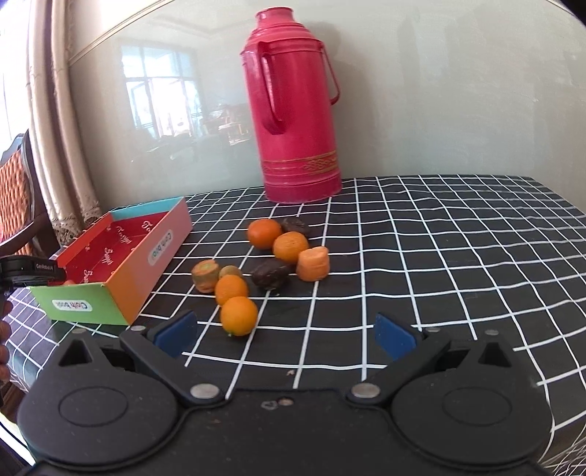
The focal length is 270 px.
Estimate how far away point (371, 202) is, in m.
0.432
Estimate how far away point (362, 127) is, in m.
0.521
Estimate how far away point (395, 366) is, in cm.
6.5
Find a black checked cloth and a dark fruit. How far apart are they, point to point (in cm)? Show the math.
Black checked cloth: pixel (464, 255), depth ≈ 26.5 cm
Dark fruit: pixel (271, 273), depth ≈ 26.2 cm
Gap across the image ≈ 22.0 cm
Depth gap = 26.5 - 26.2 = 0.3 cm
Distance = √(gap across the image² + depth gap²) = √(22.0² + 0.3²) = 22.0 cm
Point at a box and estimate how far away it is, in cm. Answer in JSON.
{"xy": [123, 240], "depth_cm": 44.9}
